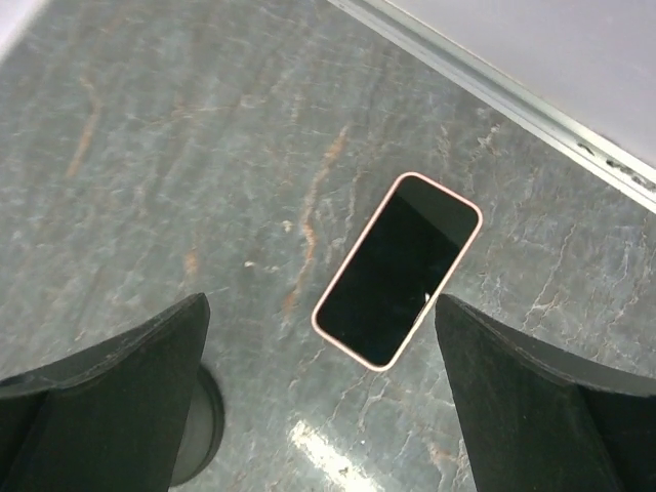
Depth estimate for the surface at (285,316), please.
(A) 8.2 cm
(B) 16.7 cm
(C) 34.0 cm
C
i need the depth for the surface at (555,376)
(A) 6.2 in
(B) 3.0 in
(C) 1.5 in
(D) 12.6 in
B
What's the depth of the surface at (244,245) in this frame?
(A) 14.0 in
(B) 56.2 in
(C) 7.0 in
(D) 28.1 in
A
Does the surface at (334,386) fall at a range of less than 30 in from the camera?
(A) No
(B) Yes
B
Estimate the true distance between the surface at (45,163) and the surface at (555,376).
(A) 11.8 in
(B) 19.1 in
B
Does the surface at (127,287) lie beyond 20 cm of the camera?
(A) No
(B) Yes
B
